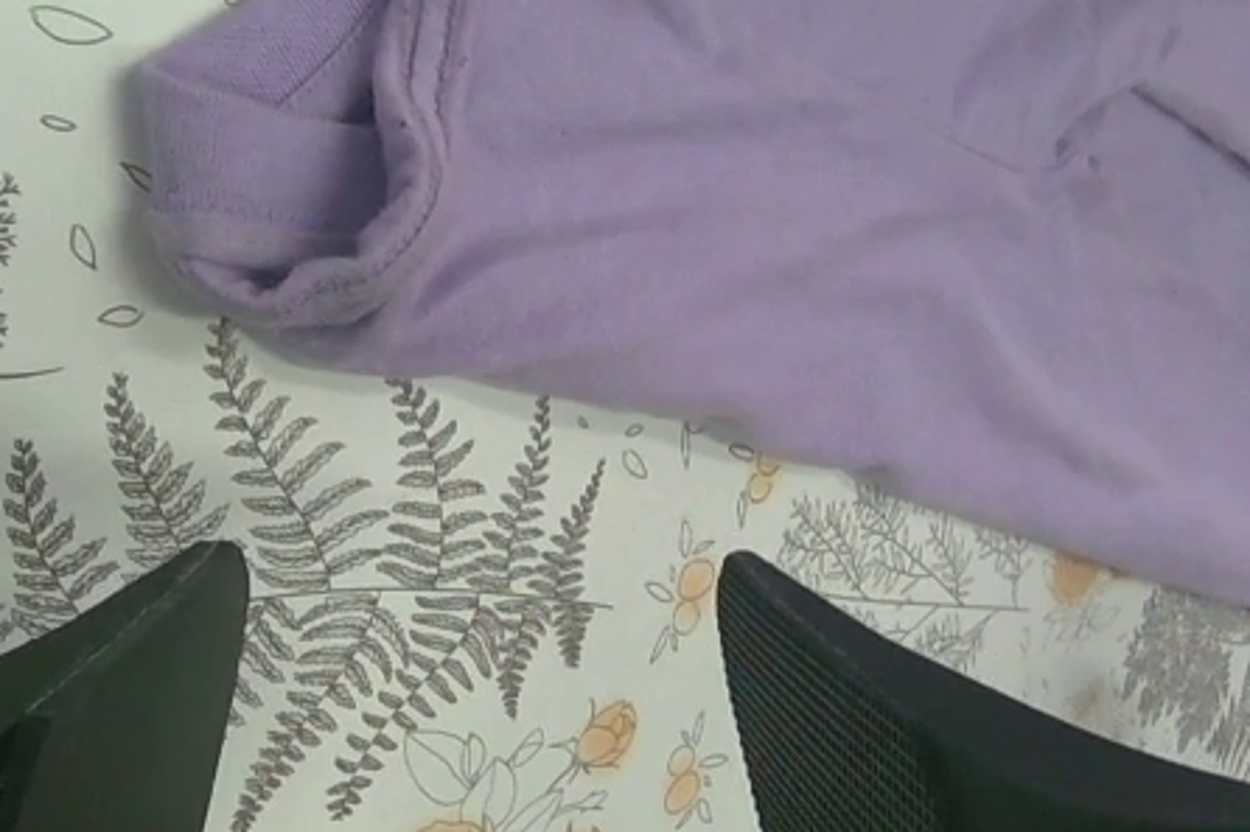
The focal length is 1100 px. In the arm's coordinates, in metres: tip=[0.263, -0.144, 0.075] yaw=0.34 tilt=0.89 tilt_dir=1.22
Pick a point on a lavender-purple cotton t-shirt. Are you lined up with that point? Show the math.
Lavender-purple cotton t-shirt: at (912, 121)
Where the gripper would land, going straight down: (266, 476)
Offset right in the picture ≈ 0.164 m
Offset up in the picture ≈ 0.066 m
Picture right, in the arm's axes = (cos(yaw), sin(yaw)) = (cos(0.34), sin(0.34)) = (0.943, 0.333)
Picture up, in the arm's axes = (-sin(yaw), cos(yaw)) = (-0.333, 0.943)
Move = offset right · picture right + offset up · picture up = 0.164 · (0.943, 0.333) + 0.066 · (-0.333, 0.943) = (0.133, 0.117) m
Goal = tip + move = (0.263, -0.144) + (0.133, 0.117) = (0.396, -0.027) m
Distance to move = √(0.133² + 0.117²) = 0.177 m
Lined up (within 0.02 m)? 0.177 ≥ 0.02, so no
